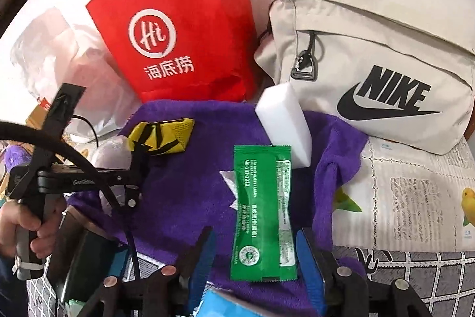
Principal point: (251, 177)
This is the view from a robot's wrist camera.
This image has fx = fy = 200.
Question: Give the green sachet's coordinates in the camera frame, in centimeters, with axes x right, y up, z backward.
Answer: (0.7, -2.9, -17.6)

